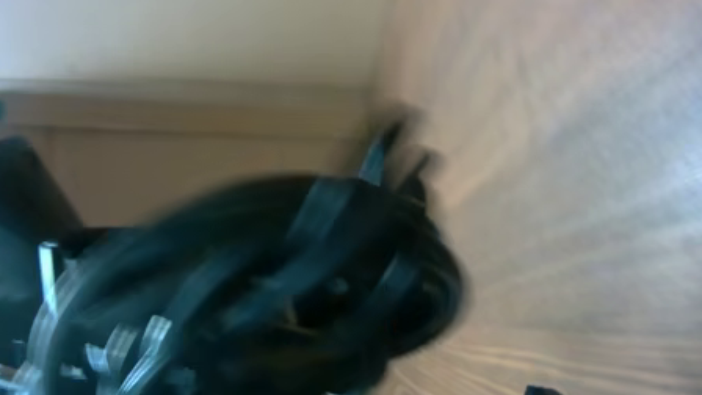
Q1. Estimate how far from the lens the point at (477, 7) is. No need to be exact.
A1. 44 centimeters

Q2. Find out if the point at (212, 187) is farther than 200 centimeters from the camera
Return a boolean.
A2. False

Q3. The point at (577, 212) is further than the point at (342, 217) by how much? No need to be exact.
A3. 16 centimeters

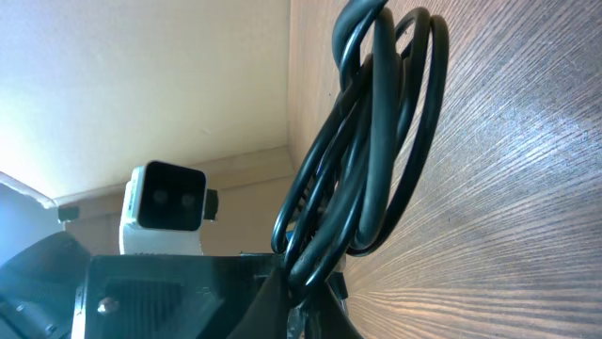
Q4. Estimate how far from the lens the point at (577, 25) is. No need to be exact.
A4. 12 centimeters

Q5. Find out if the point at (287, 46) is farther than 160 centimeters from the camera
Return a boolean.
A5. False

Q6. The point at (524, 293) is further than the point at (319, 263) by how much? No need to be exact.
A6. 10 centimeters

